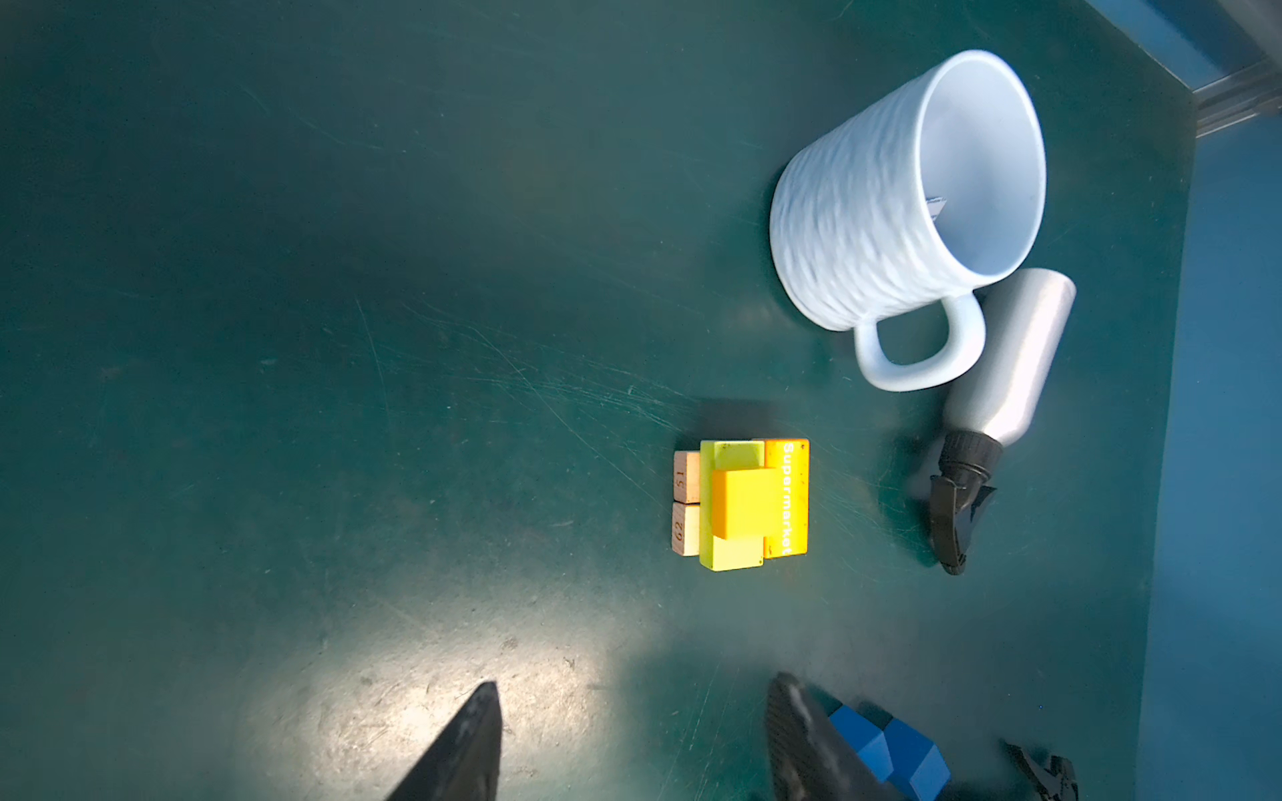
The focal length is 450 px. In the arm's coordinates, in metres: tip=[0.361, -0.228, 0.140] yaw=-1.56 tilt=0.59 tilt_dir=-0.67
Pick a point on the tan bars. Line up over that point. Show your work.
Tan bars: pixel (685, 502)
Going straight down, the gripper lands at: (523, 552)
Gap right in the image ≈ 0.081 m
Gap up in the image ≈ 0.018 m
Image right, in the arm's axes = (cos(yaw), sin(yaw)) = (cos(-1.56), sin(-1.56)) = (0.011, -1.000)
Image up, in the arm's axes = (-sin(yaw), cos(yaw)) = (1.000, 0.011)
Move = gap right × image right + gap up × image up = 0.081 × (0.011, -1.000) + 0.018 × (1.000, 0.011) = (0.019, -0.081) m
Goal = tip + move = (0.361, -0.228) + (0.019, -0.081) = (0.380, -0.309) m
Length of the move = √(0.019² + (-0.081)²) = 0.083 m
Lined up before moving (within 0.02 m)? 0.083 ≥ 0.02, so no
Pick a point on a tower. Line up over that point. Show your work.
Tower: pixel (742, 499)
Going straight down, the gripper lands at: (523, 552)
Gap right in the image ≈ 0.092 m
Gap up in the image ≈ 0.023 m
Image right, in the arm's axes = (cos(yaw), sin(yaw)) = (cos(-1.56), sin(-1.56)) = (0.011, -1.000)
Image up, in the arm's axes = (-sin(yaw), cos(yaw)) = (1.000, 0.011)
Move = gap right × image right + gap up × image up = 0.092 × (0.011, -1.000) + 0.023 × (1.000, 0.011) = (0.024, -0.092) m
Goal = tip + move = (0.361, -0.228) + (0.024, -0.092) = (0.385, -0.320) m
Length of the move = √(0.024² + (-0.092)²) = 0.095 m
Lined up before moving (within 0.02 m)? 0.095 ≥ 0.02, so no
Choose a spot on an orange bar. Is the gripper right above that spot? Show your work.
Orange bar: pixel (793, 496)
Going straight down, the gripper lands at: (523, 552)
Gap right in the image ≈ 0.135 m
Gap up in the image ≈ 0.021 m
Image right, in the arm's axes = (cos(yaw), sin(yaw)) = (cos(-1.56), sin(-1.56)) = (0.011, -1.000)
Image up, in the arm's axes = (-sin(yaw), cos(yaw)) = (1.000, 0.011)
Move = gap right × image right + gap up × image up = 0.135 × (0.011, -1.000) + 0.021 × (1.000, 0.011) = (0.022, -0.135) m
Goal = tip + move = (0.361, -0.228) + (0.022, -0.135) = (0.383, -0.363) m
Length of the move = √(0.022² + (-0.135)²) = 0.137 m
Lined up (within 0.02 m)? 0.137 ≥ 0.02, so no
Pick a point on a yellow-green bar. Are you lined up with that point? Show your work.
Yellow-green bar: pixel (732, 555)
Going straight down, the gripper lands at: (523, 552)
Gap right in the image ≈ 0.097 m
Gap up in the image ≈ -0.004 m
Image right, in the arm's axes = (cos(yaw), sin(yaw)) = (cos(-1.56), sin(-1.56)) = (0.011, -1.000)
Image up, in the arm's axes = (-sin(yaw), cos(yaw)) = (1.000, 0.011)
Move = gap right × image right + gap up × image up = 0.097 × (0.011, -1.000) + (-0.004) × (1.000, 0.011) = (-0.003, -0.097) m
Goal = tip + move = (0.361, -0.228) + (-0.003, -0.097) = (0.358, -0.325) m
Length of the move = √((-0.003)² + (-0.097)²) = 0.097 m
Lined up (within 0.02 m)? 0.097 ≥ 0.02, so no
